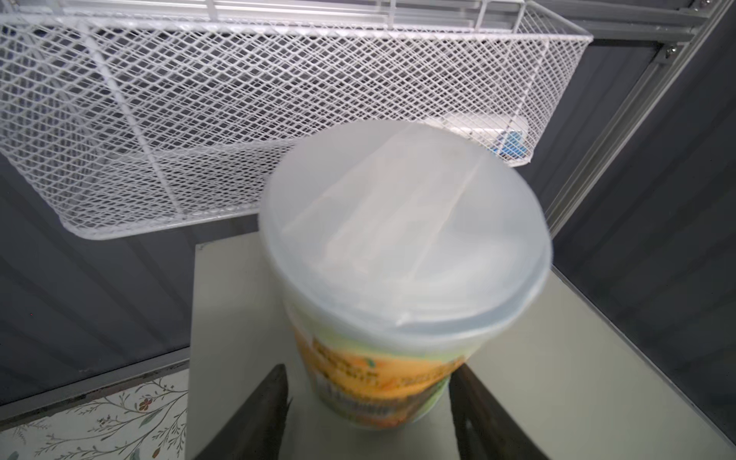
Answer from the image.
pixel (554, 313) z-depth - 0.148 m
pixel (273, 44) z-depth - 0.128 m
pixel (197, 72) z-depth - 0.125 m
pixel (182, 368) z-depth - 0.431 m
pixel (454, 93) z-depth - 0.193 m
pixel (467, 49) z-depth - 0.165 m
